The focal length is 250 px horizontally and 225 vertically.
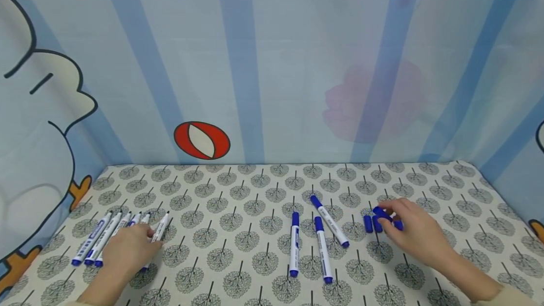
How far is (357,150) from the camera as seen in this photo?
66.4cm

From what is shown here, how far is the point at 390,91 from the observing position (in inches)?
21.12

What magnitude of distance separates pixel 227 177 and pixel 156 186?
175 millimetres

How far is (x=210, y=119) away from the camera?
0.600 meters

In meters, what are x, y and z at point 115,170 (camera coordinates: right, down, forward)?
(-0.414, 0.053, 0.683)

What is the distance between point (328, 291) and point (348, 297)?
0.033 metres

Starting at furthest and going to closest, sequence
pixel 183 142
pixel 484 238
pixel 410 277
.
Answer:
pixel 183 142
pixel 484 238
pixel 410 277

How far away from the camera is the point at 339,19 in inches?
17.31

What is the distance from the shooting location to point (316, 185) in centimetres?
62.7

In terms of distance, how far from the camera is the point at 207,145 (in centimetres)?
65.8

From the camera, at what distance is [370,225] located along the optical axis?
0.529m

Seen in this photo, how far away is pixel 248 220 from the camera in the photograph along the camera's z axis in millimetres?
556

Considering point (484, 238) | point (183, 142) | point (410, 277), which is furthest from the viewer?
point (183, 142)

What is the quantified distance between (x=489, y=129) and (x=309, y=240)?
0.521m

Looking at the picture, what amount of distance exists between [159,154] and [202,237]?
29.5cm

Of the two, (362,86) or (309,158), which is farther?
(309,158)

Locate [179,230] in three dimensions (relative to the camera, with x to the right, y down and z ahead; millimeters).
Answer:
(-194, 182, 539)

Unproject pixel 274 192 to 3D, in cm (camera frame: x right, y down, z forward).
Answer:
(0.6, 10.6, 61.6)

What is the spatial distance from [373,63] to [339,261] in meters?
0.429

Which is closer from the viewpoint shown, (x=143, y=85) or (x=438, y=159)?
(x=143, y=85)

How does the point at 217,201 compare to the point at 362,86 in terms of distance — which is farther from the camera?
the point at 217,201

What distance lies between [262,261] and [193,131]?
369mm

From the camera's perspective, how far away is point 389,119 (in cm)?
58.9
